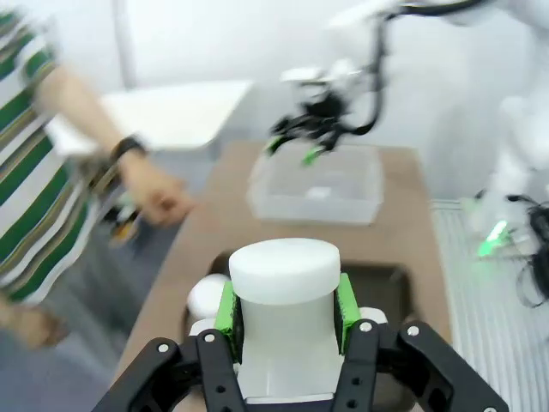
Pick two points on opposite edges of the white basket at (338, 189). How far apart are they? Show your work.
Physical span ≈ 29.8 cm
Opposite edges: (249, 179), (382, 185)
Apparent span = √((382 - 249)² + (185 - 179)²) = 133 px
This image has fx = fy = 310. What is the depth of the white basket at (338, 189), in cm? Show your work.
Distance from the camera = focal length · physical span / apparent span = 310 · 29.8 / 133 = 69.5 cm
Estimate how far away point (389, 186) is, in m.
0.76
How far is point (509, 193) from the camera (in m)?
0.64
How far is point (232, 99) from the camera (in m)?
1.22
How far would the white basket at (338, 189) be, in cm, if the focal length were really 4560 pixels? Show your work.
Distance from the camera = focal length · physical span / apparent span = 4560 · 29.8 / 133 = 1021.7 cm
